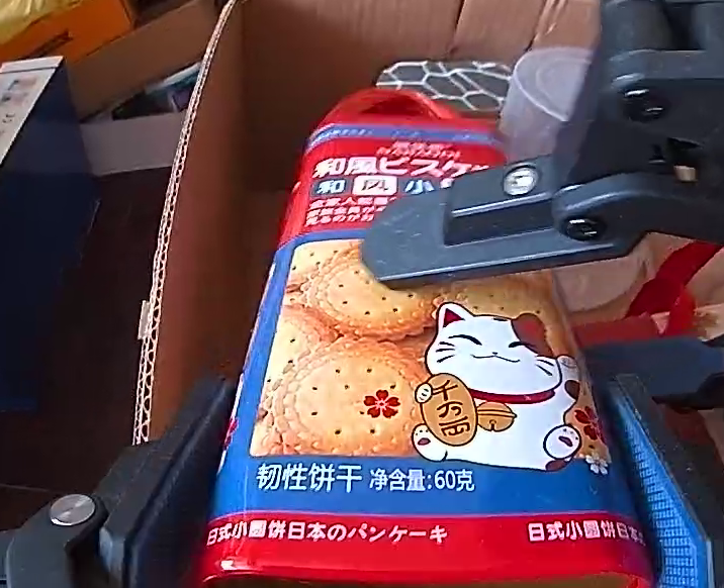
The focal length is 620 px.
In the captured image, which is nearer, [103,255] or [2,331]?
[2,331]

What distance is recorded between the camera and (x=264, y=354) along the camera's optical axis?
109mm

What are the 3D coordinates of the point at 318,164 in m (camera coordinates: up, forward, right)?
(0.034, 0.162, -0.012)

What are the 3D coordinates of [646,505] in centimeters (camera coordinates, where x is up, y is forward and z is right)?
(-3.4, 8.7, 4.4)

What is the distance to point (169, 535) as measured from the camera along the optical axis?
0.083m

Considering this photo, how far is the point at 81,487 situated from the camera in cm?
66.4

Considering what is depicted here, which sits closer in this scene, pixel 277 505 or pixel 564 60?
pixel 277 505

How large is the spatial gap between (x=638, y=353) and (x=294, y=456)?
0.111m

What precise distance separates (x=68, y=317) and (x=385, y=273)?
32.48 inches

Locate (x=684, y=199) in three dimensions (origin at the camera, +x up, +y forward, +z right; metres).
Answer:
(0.013, 0.082, 0.047)

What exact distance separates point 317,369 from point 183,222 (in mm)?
92

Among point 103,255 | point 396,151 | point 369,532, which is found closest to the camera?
point 369,532

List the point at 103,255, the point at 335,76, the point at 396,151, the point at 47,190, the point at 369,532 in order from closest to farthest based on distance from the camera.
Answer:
the point at 369,532 < the point at 396,151 < the point at 335,76 < the point at 47,190 < the point at 103,255

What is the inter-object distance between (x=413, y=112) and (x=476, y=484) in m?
0.261

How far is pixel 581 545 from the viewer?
7.8 cm

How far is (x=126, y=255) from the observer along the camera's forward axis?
35.71 inches

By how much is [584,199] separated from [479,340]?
3.2 cm

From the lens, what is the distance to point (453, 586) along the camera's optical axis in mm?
76

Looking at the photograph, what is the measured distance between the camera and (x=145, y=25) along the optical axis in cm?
86.8

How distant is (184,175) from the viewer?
0.182 meters

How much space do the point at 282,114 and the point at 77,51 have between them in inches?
28.53

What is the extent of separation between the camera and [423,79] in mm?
329

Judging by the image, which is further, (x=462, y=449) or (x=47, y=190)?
(x=47, y=190)
